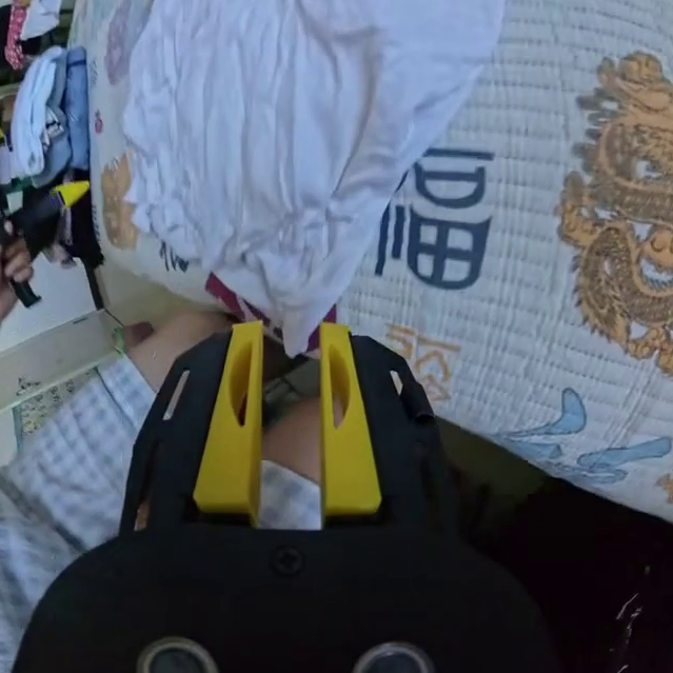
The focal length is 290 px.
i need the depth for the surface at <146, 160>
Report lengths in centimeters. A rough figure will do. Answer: Roughly 24 centimeters.
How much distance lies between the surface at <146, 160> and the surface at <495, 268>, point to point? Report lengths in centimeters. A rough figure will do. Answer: Roughly 34 centimeters.
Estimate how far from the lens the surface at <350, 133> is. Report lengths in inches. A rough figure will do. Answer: Roughly 5 inches.
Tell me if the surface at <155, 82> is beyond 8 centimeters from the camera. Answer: Yep.
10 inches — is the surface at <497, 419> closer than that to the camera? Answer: Yep.
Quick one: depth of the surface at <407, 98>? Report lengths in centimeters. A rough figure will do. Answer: Roughly 11 centimeters.
